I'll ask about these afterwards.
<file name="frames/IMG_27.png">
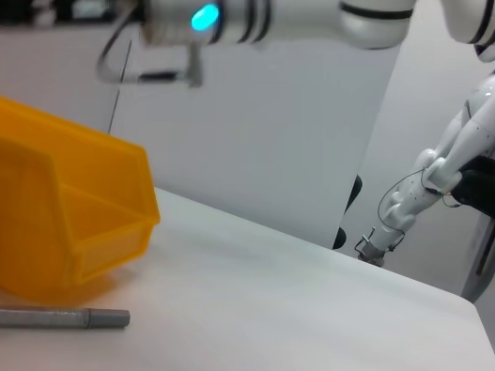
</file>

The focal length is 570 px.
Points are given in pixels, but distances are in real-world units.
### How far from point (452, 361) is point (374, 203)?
199.5 centimetres

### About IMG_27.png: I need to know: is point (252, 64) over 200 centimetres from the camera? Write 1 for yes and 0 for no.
0

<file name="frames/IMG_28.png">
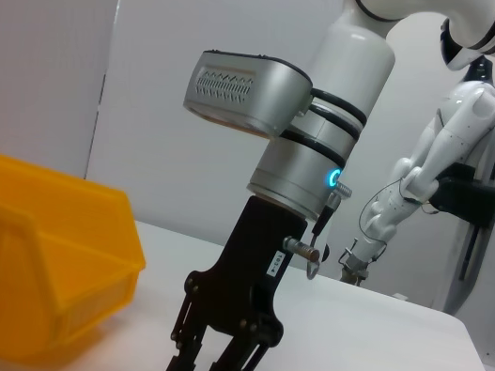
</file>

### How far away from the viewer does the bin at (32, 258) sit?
40.1 centimetres

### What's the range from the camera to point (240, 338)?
38.4 centimetres

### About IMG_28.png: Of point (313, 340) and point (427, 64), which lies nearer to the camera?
point (313, 340)

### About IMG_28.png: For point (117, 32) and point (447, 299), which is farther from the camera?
point (447, 299)

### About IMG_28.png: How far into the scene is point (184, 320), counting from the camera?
41.7 centimetres

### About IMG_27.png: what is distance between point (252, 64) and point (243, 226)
25.1 centimetres

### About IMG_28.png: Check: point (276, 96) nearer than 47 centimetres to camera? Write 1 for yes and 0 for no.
1

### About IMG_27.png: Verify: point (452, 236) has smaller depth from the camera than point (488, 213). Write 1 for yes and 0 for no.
0

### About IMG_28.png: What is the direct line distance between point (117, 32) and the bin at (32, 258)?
56.7 centimetres

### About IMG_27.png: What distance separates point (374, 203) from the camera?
254.6 centimetres

